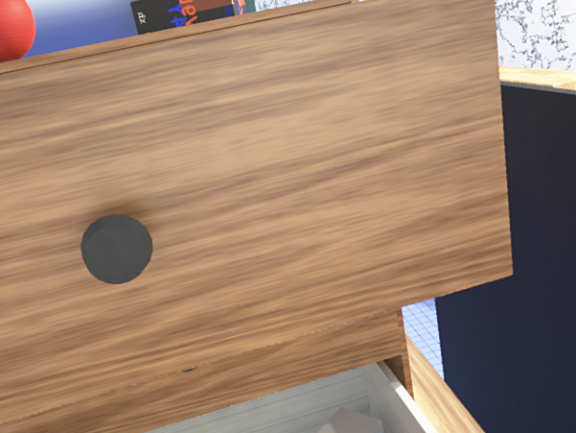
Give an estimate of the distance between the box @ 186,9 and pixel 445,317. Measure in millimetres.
1306
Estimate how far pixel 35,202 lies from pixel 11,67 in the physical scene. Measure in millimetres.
207
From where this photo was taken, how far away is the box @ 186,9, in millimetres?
440
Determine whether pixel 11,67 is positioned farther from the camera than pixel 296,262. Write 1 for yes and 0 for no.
1
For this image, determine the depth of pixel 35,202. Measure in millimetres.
234
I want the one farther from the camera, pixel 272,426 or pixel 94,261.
pixel 272,426
